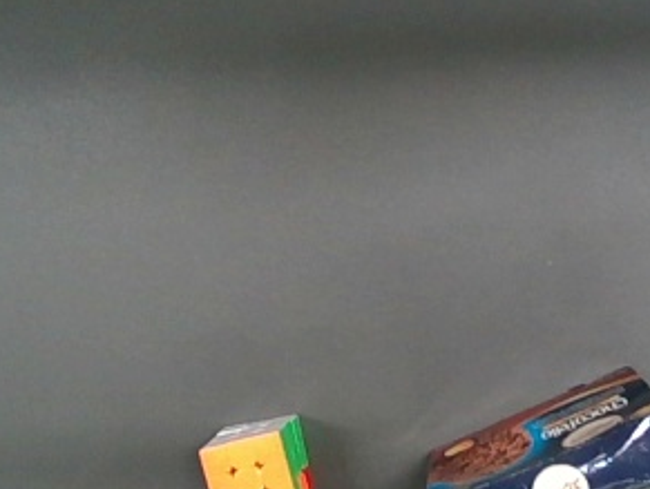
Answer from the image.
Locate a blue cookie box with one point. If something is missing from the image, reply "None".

x=555, y=467

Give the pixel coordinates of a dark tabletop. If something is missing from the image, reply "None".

x=588, y=126

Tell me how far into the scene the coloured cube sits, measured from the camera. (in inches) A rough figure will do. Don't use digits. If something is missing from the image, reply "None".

twenty-two inches

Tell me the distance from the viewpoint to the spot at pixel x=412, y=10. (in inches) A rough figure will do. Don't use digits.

twenty-four inches

